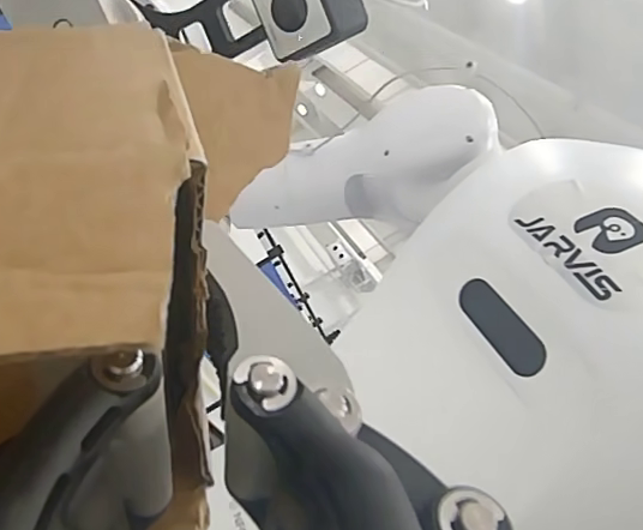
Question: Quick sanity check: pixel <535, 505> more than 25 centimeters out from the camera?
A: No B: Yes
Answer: B

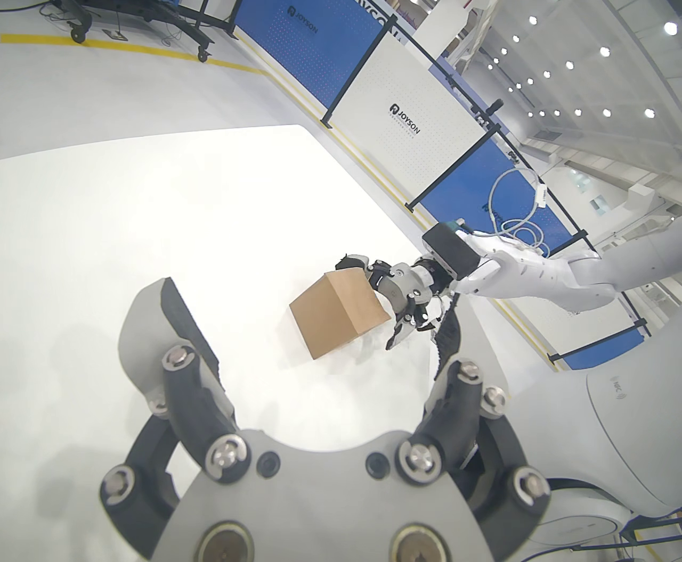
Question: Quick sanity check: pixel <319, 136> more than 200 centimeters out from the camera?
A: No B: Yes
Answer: B

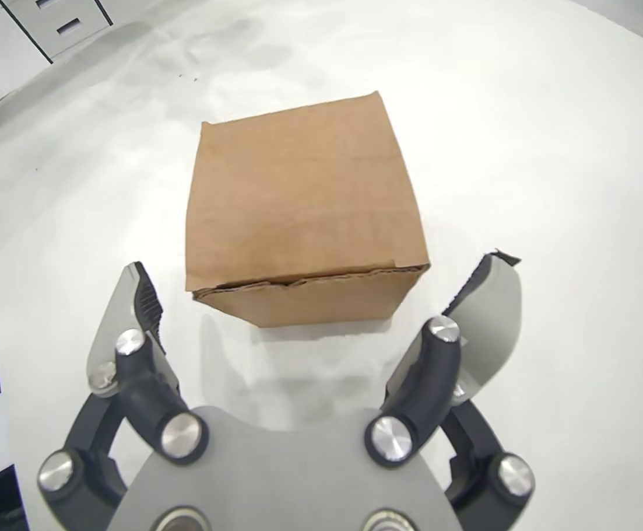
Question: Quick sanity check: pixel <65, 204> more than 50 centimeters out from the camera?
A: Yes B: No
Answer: B

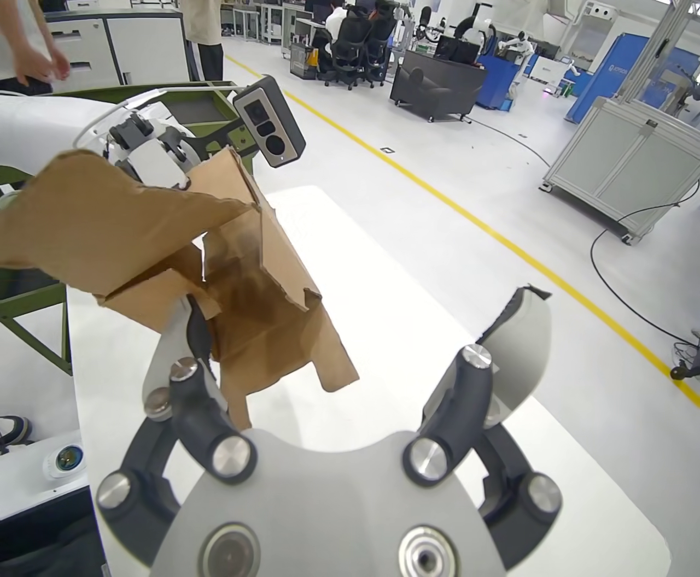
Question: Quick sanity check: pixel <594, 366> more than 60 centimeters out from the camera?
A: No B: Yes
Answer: B

